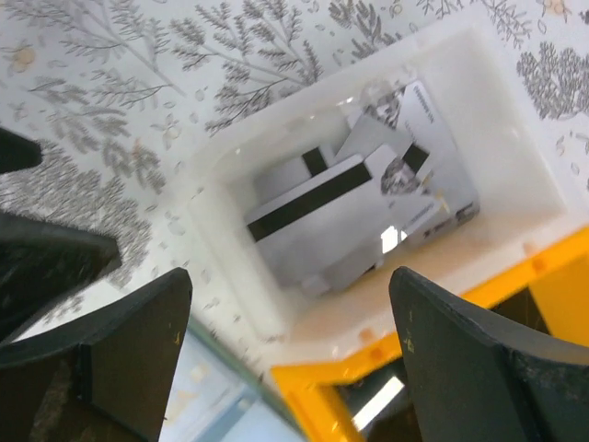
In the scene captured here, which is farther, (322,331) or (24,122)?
(24,122)

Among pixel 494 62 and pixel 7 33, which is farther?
pixel 7 33

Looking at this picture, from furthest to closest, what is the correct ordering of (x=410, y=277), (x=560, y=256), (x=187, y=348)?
(x=187, y=348) → (x=560, y=256) → (x=410, y=277)

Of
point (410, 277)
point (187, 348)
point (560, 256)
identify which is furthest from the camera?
point (187, 348)

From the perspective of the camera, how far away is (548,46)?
0.273 m

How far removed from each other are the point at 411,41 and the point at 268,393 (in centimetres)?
22.2

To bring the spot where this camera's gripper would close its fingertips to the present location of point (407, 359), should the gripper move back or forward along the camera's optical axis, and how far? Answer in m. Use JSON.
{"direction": "back", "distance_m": 0.021}

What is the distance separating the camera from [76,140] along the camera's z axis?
0.255 metres

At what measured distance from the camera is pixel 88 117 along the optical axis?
0.256 meters

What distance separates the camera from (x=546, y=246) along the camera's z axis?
0.189m

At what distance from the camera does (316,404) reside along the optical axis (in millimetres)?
217

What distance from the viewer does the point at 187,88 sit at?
0.851 ft

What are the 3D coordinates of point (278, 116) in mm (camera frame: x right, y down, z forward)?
(-8, -49, 186)

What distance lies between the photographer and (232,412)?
0.829 ft

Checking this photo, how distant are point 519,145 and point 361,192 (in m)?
0.090

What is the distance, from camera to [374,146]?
0.252 meters

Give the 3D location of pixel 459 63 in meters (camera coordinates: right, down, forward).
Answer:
(0.090, -0.086, 0.216)

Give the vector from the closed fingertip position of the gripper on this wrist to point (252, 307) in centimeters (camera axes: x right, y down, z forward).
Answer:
(-2.6, 3.6, 11.1)

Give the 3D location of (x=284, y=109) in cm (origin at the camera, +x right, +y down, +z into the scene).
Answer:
(-0.5, -5.2, 18.5)

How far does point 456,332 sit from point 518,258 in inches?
4.83

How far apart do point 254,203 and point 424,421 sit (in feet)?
0.580

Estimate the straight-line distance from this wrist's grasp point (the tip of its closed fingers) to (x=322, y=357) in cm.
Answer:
6.6

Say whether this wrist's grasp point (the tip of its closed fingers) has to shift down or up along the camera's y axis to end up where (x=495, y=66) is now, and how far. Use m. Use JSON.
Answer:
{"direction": "up", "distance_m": 0.096}

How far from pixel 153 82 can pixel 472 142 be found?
206 mm

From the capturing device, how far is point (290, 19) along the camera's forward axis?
264 millimetres

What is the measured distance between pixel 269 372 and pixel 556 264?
0.177 m
